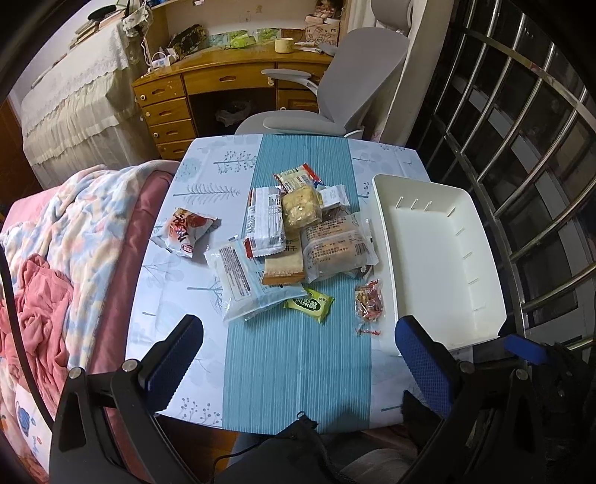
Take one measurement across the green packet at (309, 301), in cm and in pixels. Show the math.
Actual size: about 4.1 cm
Edge pixels: (304, 313), (315, 290)
Size in the image = sqrt((315 - 304)^2 + (313 - 290)^2) = 25 px
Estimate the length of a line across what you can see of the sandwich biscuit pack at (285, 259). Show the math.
Actual size: about 6.0 cm
Edge pixels: (264, 262), (302, 257)
Size in the image = sqrt((302 - 264)^2 + (262 - 257)^2) = 38 px
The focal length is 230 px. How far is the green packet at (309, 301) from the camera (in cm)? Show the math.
Distance = focal length * actual size / size in the image = 230 * 4.1 / 25 = 37.7 cm
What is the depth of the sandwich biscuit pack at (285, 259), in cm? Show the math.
Distance = focal length * actual size / size in the image = 230 * 6.0 / 38 = 36.3 cm
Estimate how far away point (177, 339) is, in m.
0.087
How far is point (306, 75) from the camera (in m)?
0.841
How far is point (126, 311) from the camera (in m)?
0.517
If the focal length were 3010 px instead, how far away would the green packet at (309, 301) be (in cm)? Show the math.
Distance = focal length * actual size / size in the image = 3010 * 4.1 / 25 = 493.6 cm
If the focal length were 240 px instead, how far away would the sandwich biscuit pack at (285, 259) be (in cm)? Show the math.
Distance = focal length * actual size / size in the image = 240 * 6.0 / 38 = 37.9 cm
